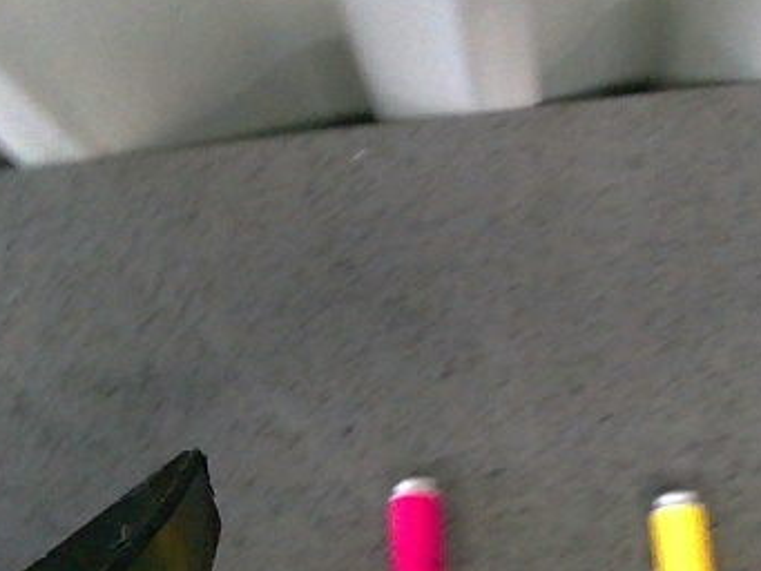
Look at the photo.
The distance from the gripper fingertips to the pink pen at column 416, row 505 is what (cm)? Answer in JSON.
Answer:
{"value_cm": 18.7}
